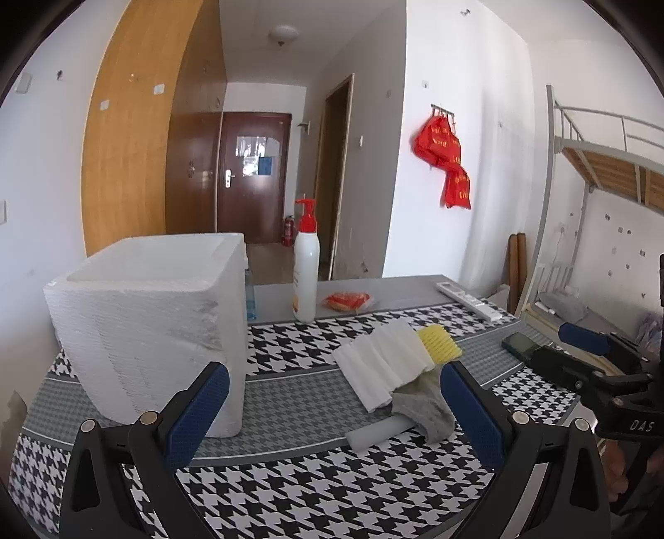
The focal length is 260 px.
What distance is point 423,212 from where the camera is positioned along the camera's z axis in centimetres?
148.9

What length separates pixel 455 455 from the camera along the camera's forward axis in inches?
7.86

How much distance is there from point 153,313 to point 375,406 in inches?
9.08

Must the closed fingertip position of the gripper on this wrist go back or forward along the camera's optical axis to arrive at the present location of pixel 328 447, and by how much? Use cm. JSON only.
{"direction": "forward", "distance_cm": 8.1}

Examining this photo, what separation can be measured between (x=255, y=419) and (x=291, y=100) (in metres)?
4.12

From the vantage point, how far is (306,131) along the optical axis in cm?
304.3

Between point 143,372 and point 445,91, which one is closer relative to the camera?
point 143,372

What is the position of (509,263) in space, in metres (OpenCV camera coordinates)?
(1.646, -0.236, 1.977)

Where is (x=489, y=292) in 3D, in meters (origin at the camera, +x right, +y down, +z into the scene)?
(1.469, 0.040, 2.091)

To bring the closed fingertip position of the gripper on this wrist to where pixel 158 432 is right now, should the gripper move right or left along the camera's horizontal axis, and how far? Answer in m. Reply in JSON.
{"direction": "left", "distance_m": 0.053}

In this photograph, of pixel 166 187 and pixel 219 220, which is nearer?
pixel 166 187

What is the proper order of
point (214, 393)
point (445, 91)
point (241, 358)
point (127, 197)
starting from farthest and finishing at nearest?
point (445, 91)
point (127, 197)
point (241, 358)
point (214, 393)

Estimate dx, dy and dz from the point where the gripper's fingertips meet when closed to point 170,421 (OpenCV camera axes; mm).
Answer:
(-52, 7, -70)

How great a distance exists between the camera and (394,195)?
4.532 ft

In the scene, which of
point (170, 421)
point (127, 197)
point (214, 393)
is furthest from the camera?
point (127, 197)

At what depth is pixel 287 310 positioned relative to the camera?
1.501ft

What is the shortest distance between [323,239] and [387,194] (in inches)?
61.34

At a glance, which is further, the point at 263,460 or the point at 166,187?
the point at 166,187

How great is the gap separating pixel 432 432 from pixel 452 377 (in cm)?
16.9

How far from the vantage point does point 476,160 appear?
1.46 meters

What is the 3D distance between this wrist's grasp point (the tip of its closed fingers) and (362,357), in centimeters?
20.9

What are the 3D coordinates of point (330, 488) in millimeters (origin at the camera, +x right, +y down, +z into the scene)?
(-3, 172, 171)

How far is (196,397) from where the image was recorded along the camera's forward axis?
0.08 m

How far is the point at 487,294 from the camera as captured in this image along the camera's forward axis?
2.08 m

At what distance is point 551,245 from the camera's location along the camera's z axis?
5.127ft

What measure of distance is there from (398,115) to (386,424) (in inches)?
61.63

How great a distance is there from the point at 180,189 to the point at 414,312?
5.296 feet
